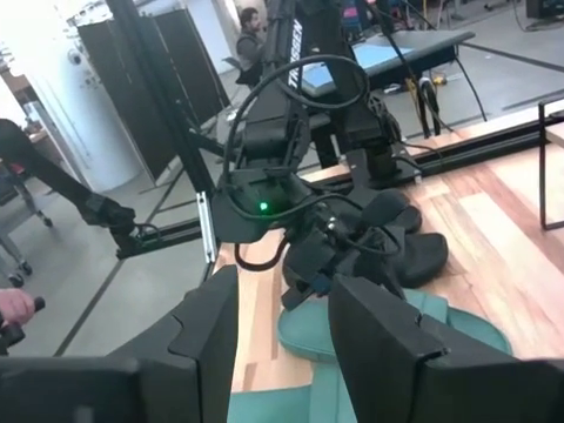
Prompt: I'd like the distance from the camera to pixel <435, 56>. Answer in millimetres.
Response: 1126 millimetres

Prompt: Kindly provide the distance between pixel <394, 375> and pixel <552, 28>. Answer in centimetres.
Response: 533.7 centimetres

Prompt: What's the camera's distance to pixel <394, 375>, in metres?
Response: 0.069 metres

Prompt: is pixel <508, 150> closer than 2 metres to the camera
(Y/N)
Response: Y

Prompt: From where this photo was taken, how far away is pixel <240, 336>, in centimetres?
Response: 55.5 centimetres

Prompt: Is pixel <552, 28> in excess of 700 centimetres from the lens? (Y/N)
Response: N

